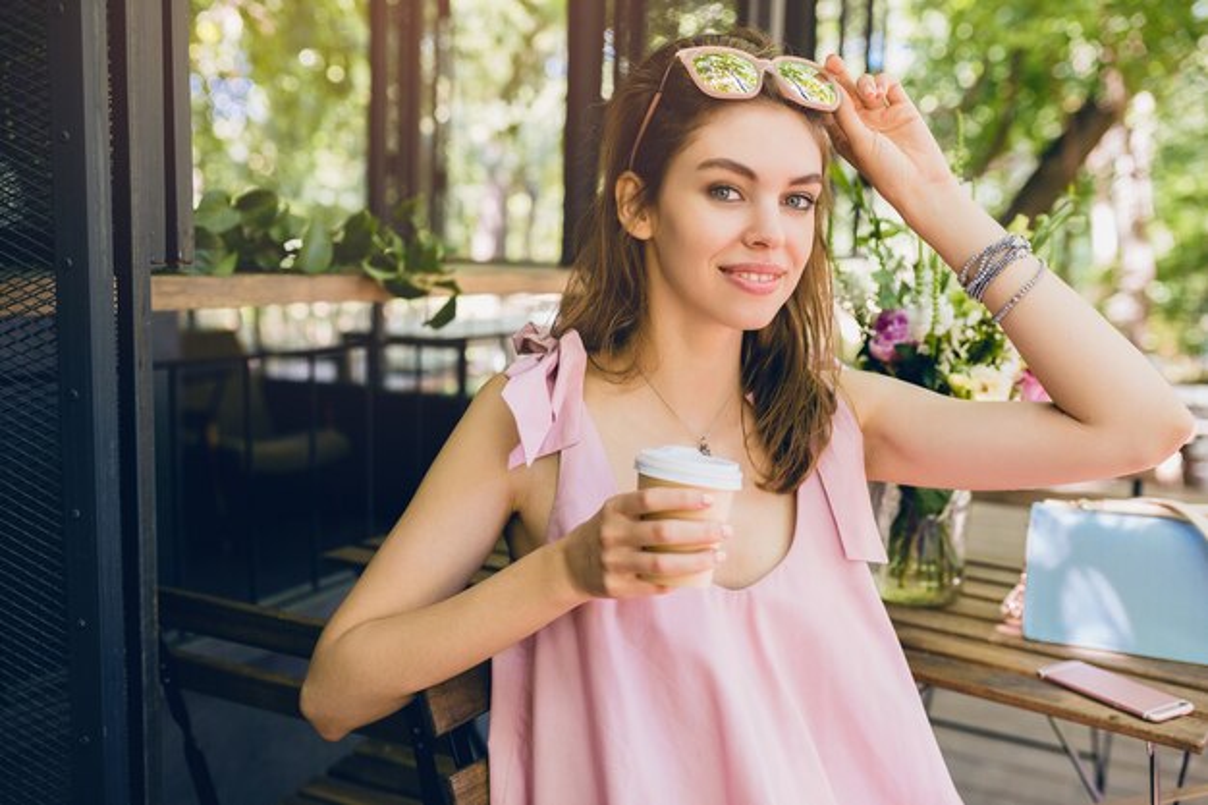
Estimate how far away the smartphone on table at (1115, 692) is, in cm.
186.1
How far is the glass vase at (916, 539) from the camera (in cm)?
227.3
